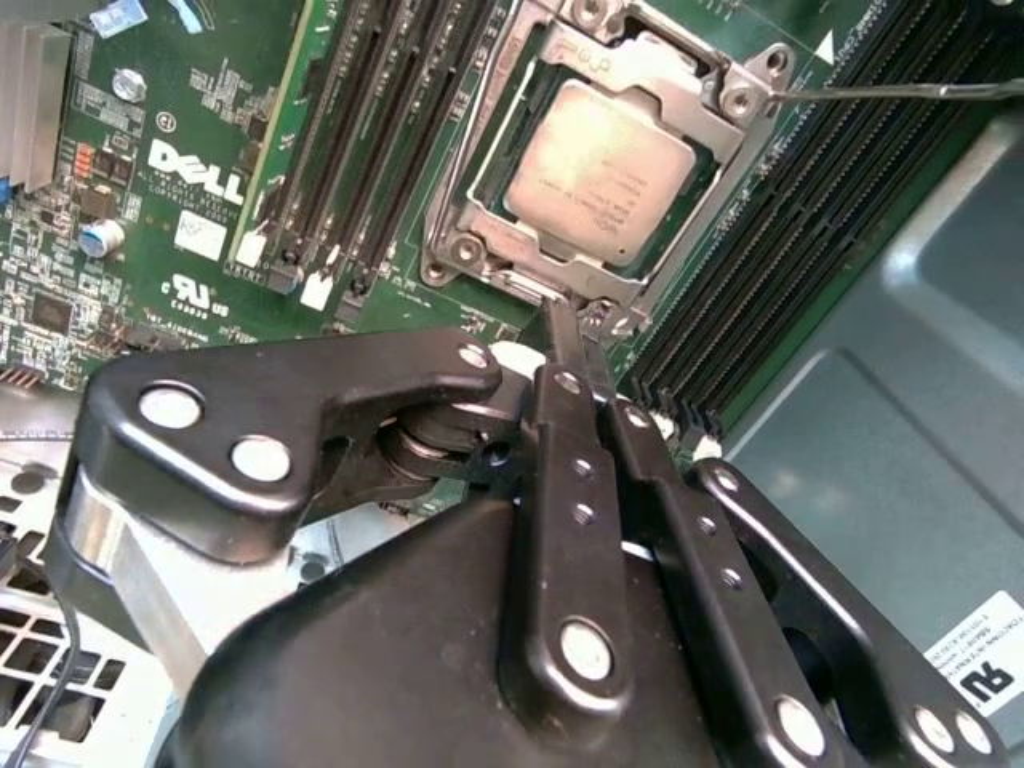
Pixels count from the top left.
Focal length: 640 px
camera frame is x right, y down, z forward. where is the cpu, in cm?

[2.4, -5.7, 17.0]

